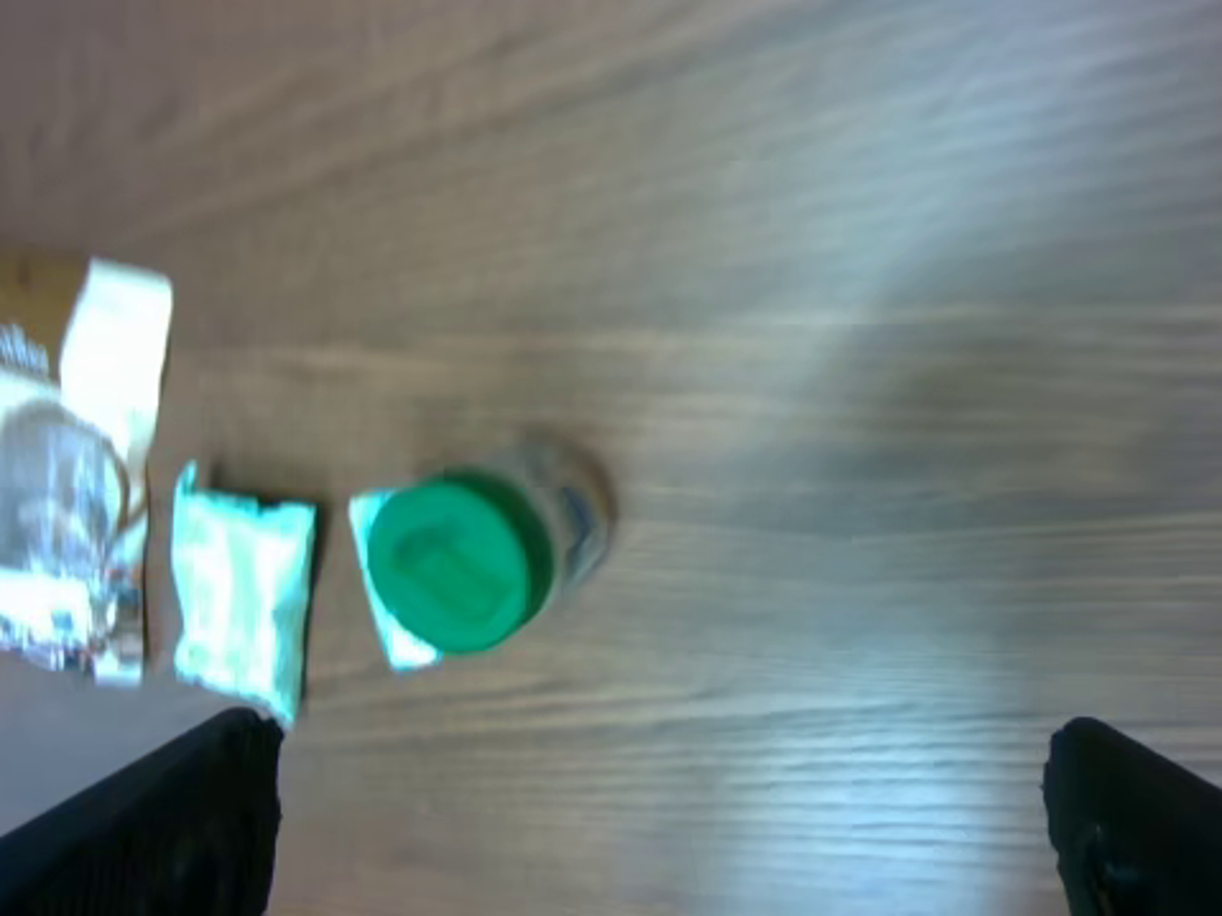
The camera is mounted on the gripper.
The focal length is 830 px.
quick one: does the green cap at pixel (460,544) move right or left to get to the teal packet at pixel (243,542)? left
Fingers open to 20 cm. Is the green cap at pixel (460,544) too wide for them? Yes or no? No
